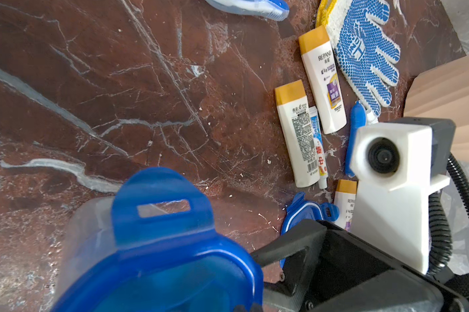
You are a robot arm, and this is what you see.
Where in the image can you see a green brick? not in frame
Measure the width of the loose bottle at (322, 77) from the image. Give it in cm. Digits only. 4
